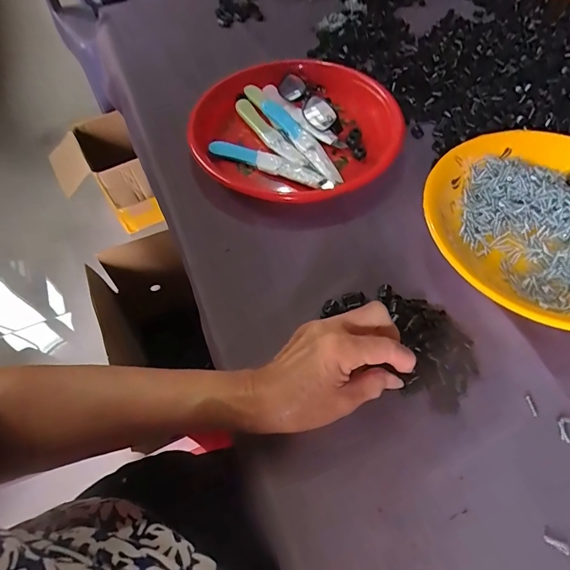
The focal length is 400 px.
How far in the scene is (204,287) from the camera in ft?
1.396

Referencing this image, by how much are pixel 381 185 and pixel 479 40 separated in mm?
268

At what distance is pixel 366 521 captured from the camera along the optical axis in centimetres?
29.3

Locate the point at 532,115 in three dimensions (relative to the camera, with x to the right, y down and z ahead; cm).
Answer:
(28.5, -19.5, 46.5)

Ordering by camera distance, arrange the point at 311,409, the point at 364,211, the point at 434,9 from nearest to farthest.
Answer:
the point at 311,409 < the point at 364,211 < the point at 434,9

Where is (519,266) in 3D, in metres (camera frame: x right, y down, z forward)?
(0.228, -0.018, 0.393)

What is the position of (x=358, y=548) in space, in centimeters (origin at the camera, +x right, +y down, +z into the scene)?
(5.2, 18.5, 28.5)

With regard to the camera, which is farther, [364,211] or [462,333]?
[364,211]

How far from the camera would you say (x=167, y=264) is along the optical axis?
822 millimetres

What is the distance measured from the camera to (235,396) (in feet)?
0.998

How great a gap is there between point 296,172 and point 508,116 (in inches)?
10.01

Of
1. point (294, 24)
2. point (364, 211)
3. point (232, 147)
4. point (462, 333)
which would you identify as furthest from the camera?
point (294, 24)

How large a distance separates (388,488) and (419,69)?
508mm

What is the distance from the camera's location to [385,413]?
0.324m

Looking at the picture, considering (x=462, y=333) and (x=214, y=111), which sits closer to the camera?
(x=462, y=333)

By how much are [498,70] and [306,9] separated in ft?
1.480

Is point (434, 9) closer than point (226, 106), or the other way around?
point (226, 106)

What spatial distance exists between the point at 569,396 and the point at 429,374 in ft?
0.368

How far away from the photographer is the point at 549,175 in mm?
428

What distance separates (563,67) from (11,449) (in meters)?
0.684

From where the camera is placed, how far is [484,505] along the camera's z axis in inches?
11.59

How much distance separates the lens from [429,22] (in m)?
0.625

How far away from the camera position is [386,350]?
296 millimetres
